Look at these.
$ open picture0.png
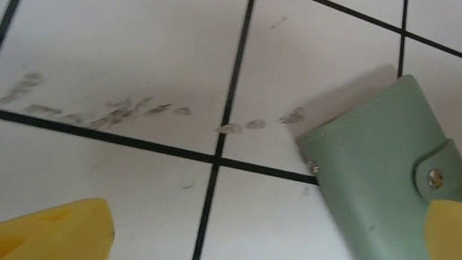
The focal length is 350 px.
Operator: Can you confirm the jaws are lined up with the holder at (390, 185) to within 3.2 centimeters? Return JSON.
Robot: {"result": false}
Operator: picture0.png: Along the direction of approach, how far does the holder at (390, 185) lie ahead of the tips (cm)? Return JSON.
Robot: {"result_cm": 6.5}
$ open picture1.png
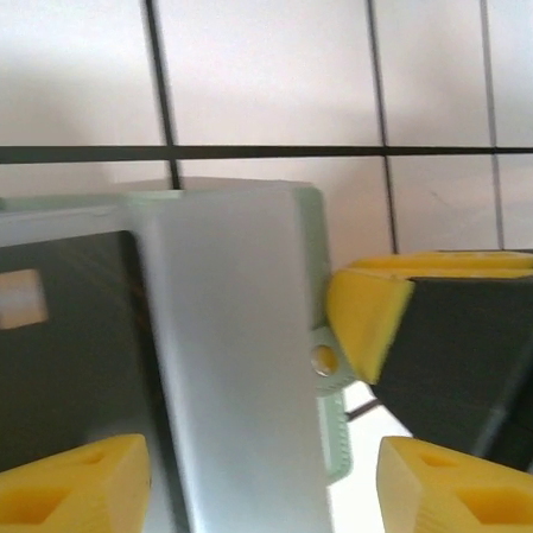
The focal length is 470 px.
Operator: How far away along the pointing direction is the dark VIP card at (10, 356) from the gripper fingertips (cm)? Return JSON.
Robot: {"result_cm": 1.2}
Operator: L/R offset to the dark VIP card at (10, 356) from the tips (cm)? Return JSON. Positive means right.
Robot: {"right_cm": -5.3}
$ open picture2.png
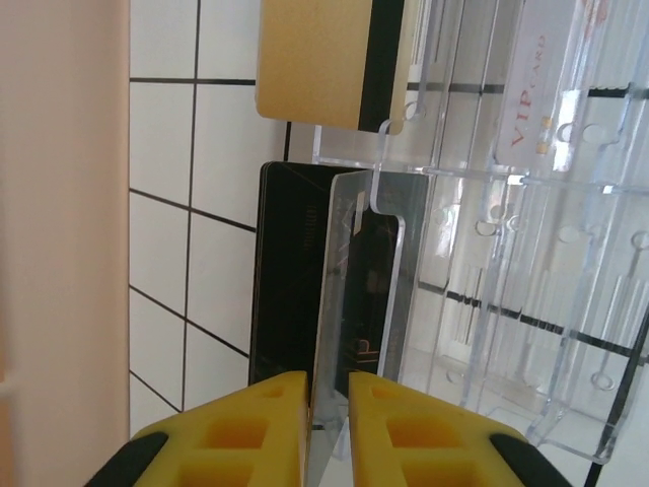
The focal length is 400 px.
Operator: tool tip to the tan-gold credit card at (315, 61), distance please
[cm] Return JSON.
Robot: {"result_cm": 8.7}
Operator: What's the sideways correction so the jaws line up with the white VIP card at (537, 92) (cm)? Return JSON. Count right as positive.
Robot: {"right_cm": 9.0}
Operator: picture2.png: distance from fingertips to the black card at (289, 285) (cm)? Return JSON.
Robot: {"result_cm": 3.9}
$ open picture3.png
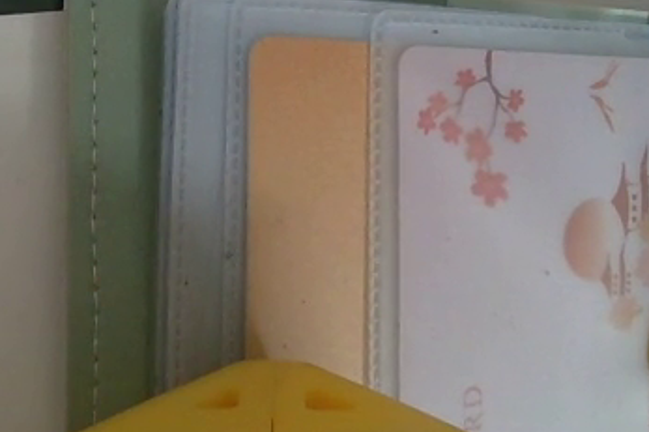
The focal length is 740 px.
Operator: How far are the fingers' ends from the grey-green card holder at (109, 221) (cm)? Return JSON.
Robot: {"result_cm": 3.1}
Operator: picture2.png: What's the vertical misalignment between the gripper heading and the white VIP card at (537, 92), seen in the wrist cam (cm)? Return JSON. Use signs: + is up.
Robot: {"up_cm": 5.6}
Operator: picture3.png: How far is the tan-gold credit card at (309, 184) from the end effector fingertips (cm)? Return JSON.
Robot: {"result_cm": 2.8}
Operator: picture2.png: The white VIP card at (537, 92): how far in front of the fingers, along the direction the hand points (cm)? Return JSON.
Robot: {"result_cm": 11.2}
